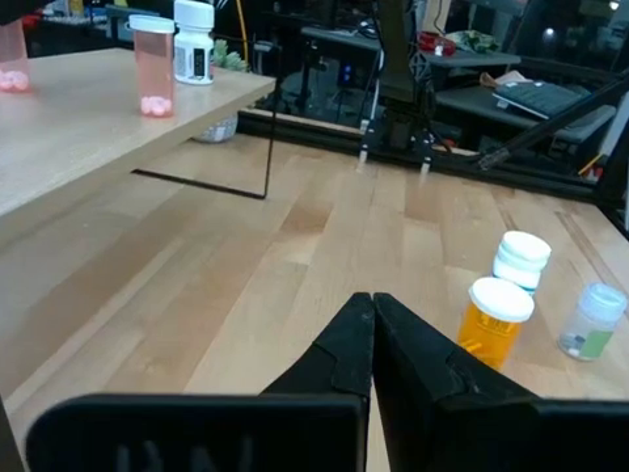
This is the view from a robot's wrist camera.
If image x increased to the left instead, would the x of the orange bottle near <501, 308> minus the x of the pink bottle near <3, 38> be positive or negative? negative
Which way must the camera pan, right or left, for the pink bottle near <3, 38> to leave the frame without ever passing the middle? right
